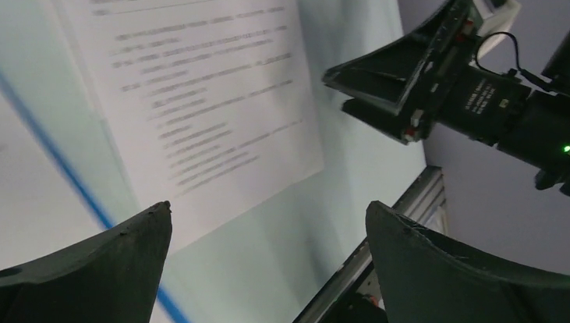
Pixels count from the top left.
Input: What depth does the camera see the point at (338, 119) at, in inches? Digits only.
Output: 16.4
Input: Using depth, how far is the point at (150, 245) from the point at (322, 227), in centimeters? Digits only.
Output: 33.0
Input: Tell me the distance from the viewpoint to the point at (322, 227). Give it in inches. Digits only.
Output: 16.9
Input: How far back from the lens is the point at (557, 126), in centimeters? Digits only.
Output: 26.8
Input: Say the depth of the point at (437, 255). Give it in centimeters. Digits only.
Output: 8.6
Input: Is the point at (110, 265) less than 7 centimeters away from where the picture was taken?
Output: No
